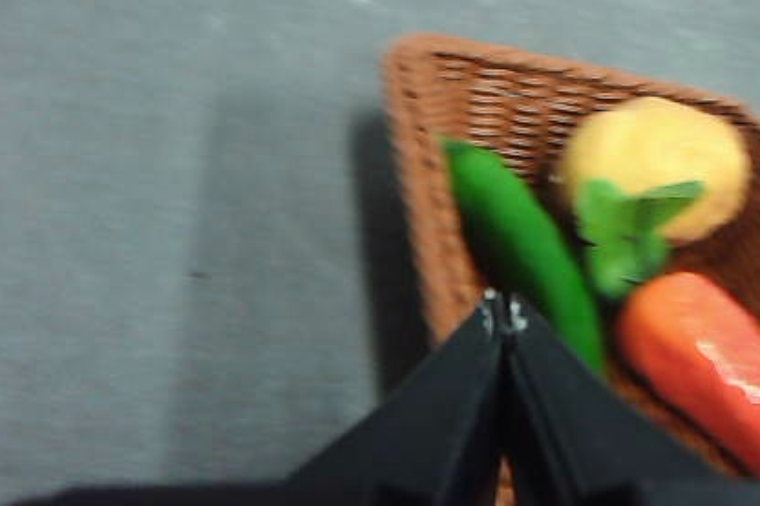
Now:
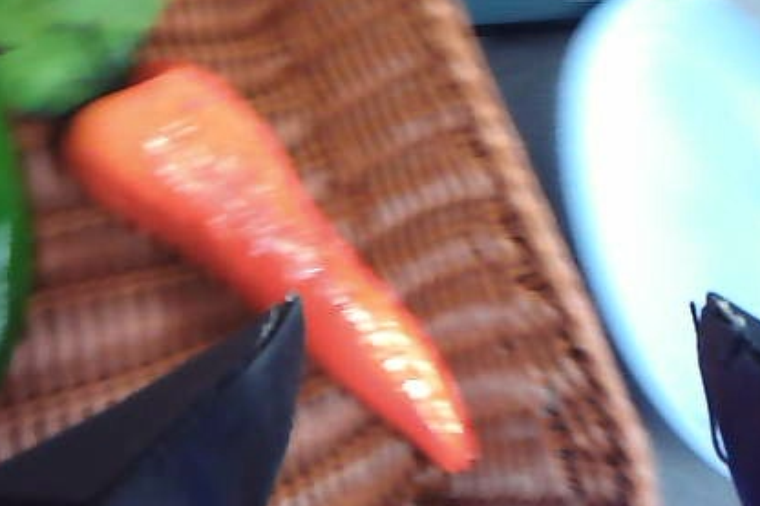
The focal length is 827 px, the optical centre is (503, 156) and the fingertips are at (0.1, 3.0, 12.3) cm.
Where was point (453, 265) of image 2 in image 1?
out of view
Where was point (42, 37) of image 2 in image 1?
[614, 241]
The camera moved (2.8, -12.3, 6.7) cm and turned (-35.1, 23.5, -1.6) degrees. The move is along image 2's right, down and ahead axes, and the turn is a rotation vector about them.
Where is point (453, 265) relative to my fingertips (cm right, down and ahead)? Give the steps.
Match in image 1: out of view, so can't triangulate
Depth ≈ 25.4 cm
Right of the camera = (x − centre x) × depth / focal length = (453 − 503) × 25.4 / 827 = -1.5 cm
Down from the camera = (y − centre y) × depth / focal length = (265 − 156) × 25.4 / 827 = 3.3 cm
From the fingertips = (right, down, depth) − fingertips = (-1.5, 3.3, 25.4) − (0.1, 3.0, 12.3) = (-1.6, 0.3, 13.1) cm
Would the fingertips close on that exact spot? no
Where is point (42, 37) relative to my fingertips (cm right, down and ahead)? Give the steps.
Match in image 1: (614, 241)
Lens distortion: small
With the camera's turn undone = (614, 241) rotated by (35.1, -23.5, 1.6) degrees = (252, -324)
Shift in y = -324 − 37 = -361 px
Pixels from centre = -324 − 156 = -480 px
Depth = (focal length × move down − pixels from centre × move ahead) / shift = (827 × (-12.3) − (-480) × 6.7) / (-361) = (-10172.1 − (-3216)) / (-361) = -6956.1 / (-361) = 19.3 cm
Right of the camera ≈ -10.6 cm
Down from the camera ≈ -2.8 cm
From the fingertips = (right, down, depth) − fingertips = (-10.6, -2.8, 19.3) − (0.1, 3.0, 12.3) = (-10.7, -5.8, 7.0) cm
Would the fingertips close on that exact spot? no
